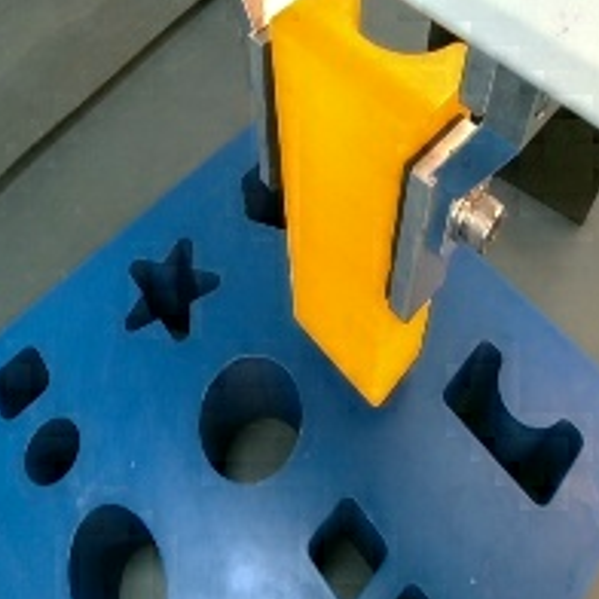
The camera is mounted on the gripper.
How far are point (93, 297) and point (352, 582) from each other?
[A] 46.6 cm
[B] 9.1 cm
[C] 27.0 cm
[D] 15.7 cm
[D]
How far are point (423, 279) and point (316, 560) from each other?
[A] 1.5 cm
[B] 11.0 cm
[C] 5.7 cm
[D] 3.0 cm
[B]
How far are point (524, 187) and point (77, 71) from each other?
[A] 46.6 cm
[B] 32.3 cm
[B]
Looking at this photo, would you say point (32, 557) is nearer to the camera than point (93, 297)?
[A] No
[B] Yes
[B]
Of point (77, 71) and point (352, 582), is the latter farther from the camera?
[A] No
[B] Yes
[A]
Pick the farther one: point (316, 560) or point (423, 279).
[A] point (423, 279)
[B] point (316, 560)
[B]
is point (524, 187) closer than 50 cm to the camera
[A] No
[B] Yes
[B]
